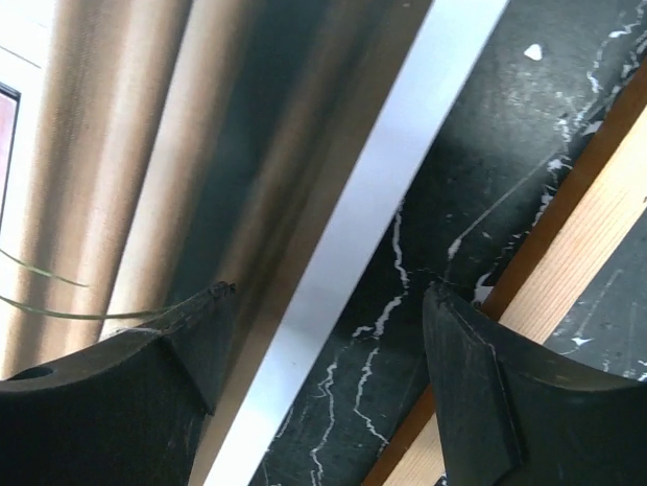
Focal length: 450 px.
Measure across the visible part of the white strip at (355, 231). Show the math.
Actual size ≈ 1.7 cm
Opposite edges: (331, 218), (377, 243)
Size in pixels = √((377 − 331)² + (243 − 218)²) = 52 px
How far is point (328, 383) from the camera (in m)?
0.17
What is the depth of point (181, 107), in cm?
14.2
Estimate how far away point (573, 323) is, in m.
0.15
